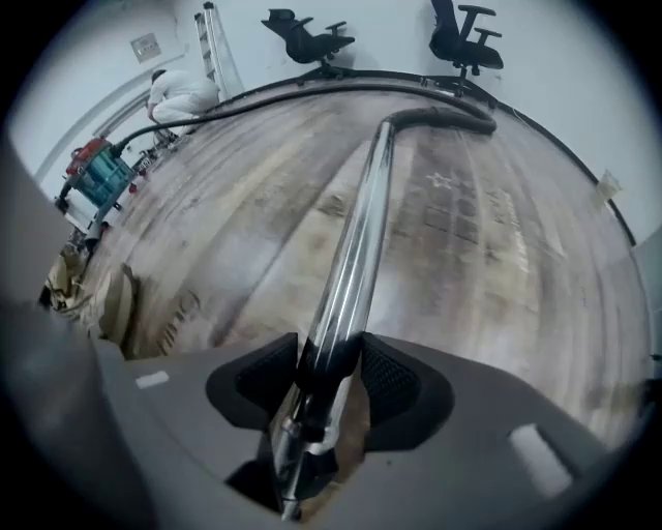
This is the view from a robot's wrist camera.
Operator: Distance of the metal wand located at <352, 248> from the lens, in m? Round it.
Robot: 0.11 m
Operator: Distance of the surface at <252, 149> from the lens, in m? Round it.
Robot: 0.28 m
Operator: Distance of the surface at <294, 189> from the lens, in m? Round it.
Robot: 0.19 m
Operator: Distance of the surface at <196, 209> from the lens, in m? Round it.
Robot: 0.21 m
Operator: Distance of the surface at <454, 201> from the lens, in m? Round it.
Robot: 0.15 m
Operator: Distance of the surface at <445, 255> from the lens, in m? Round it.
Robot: 0.12 m
